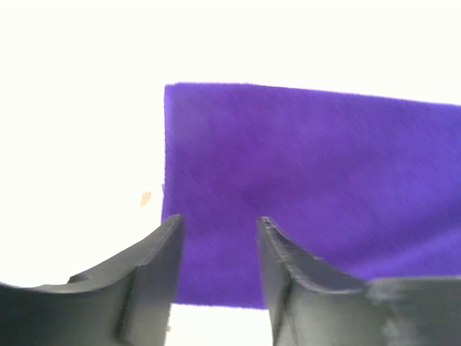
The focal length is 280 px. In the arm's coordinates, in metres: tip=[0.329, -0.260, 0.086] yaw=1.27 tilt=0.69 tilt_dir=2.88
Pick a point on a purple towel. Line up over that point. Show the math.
Purple towel: at (356, 174)
Going straight down, the gripper lands at: (225, 196)
Gap right in the image ≈ 0.098 m
Gap up in the image ≈ 0.015 m
Image right, in the arm's axes = (cos(yaw), sin(yaw)) = (cos(1.27), sin(1.27)) = (0.296, 0.955)
Image up, in the arm's axes = (-sin(yaw), cos(yaw)) = (-0.955, 0.296)
Move = gap right × image right + gap up × image up = 0.098 × (0.296, 0.955) + 0.015 × (-0.955, 0.296) = (0.015, 0.098) m
Goal = tip + move = (0.329, -0.260) + (0.015, 0.098) = (0.344, -0.162) m
Distance to move = √(0.015² + 0.098²) = 0.099 m
Lined up before the move (within 0.02 m)? 0.099 ≥ 0.02, so no
